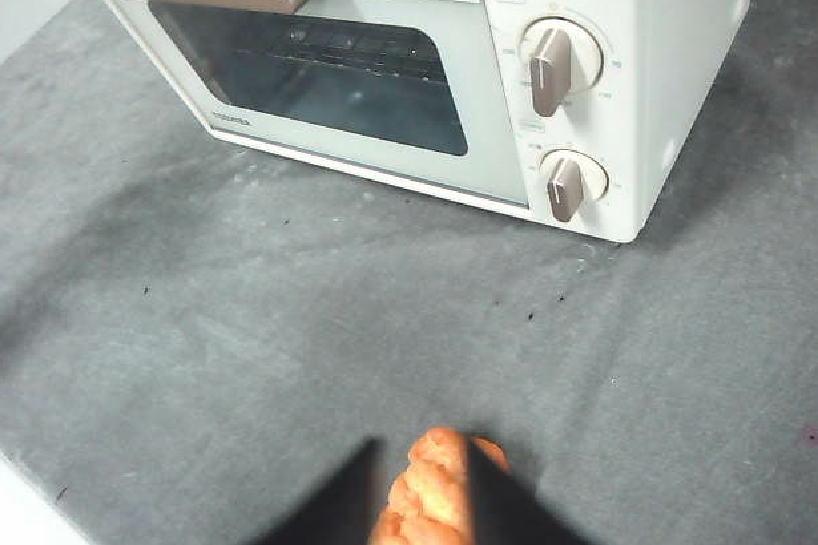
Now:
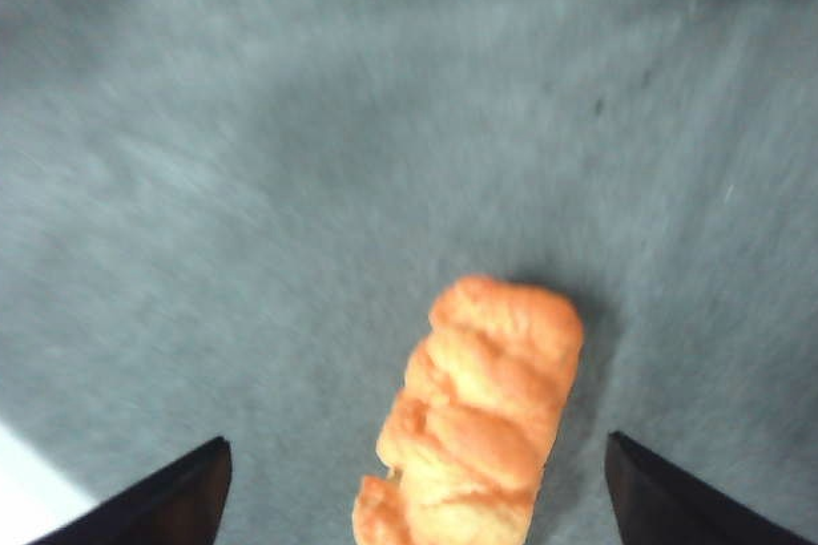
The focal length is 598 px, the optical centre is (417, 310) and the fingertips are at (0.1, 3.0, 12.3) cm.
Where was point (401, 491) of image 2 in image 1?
out of view
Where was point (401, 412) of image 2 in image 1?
[383, 520]
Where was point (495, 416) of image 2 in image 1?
[447, 525]
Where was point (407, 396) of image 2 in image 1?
[389, 510]
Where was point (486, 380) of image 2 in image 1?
[442, 499]
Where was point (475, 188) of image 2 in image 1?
[447, 366]
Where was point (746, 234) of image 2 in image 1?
[624, 409]
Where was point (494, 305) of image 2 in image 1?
[450, 447]
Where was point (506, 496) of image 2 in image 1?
out of view
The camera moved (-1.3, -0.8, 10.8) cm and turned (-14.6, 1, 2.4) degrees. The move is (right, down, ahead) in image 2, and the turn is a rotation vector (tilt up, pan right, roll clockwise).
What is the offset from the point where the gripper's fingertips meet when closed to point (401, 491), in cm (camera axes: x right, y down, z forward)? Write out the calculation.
Same point in image 1: out of view, so can't triangulate
Estimated depth ≈ 19.9 cm
Right of the camera = (x - centre x) * depth / focal length = (401 - 417) * 19.9 / 598 = -0.5 cm
Down from the camera = (y - centre y) * depth / focal length = (491 - 310) * 19.9 / 598 = 6.0 cm
Offset = (right, down, depth) - fingertips = (-0.5, 6.0, 19.9) - (0.1, 3.0, 12.3) = (-0.6, 3.0, 7.6) cm
Between the fingers? no
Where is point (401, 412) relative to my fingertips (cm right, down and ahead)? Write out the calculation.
Same point in image 1: (383, 520)
Lens distortion: small
With the camera's turn undone = (383, 520) rotated by (14.6, -1, -2.4) degrees = (380, 361)
Parallax in y = 361 - 412 = -51 px
Pixels from centre = 361 - 310 = 51 px
Depth = (focal length * move down - pixels from centre * move ahead) / parallax = (598 * (-0.8) - 51 * 10.8) / (-51) = (-478.4 - 550.8) / (-51) = -1029.2 / (-51) = 20.2 cm
Right of the camera = (x - centre x) * depth / focal length = (401 - 417) * 20.2 / 598 = -0.5 cm
Down from the camera = (y - centre y) * depth / focal length = (412 - 310) * 20.2 / 598 = 3.4 cm
Offset = (right, down, depth) - fingertips = (-0.5, 3.4, 20.2) - (0.1, 3.0, 12.3) = (-0.6, 0.4, 7.9) cm
Between the fingers? no
